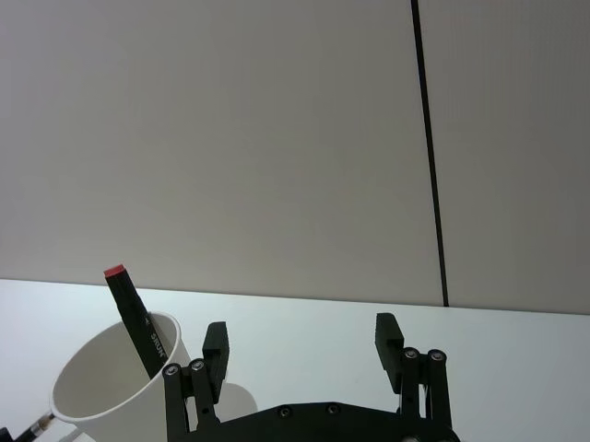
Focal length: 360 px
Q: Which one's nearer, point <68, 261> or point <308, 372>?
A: point <308, 372>
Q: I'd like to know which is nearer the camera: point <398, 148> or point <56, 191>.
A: point <398, 148>
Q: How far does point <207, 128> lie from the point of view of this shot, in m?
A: 0.334
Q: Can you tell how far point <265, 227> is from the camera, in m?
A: 0.379
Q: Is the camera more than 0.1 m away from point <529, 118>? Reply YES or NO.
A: YES
